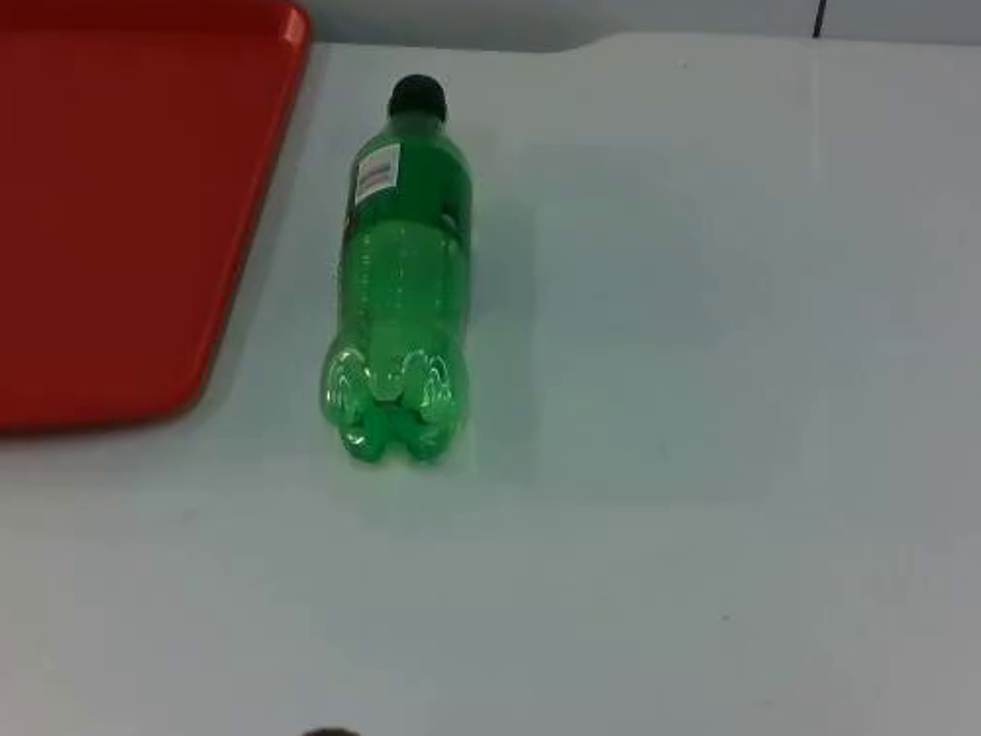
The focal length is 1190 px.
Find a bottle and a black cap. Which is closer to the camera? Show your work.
Bottle: pixel (395, 375), depth ≈ 48.0 cm
Black cap: pixel (416, 95), depth ≈ 61.4 cm
Compare the depths: 48.0 < 61.4
Closer: bottle
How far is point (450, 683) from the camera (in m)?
0.440
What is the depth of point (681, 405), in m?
0.524
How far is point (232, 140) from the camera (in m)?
0.667
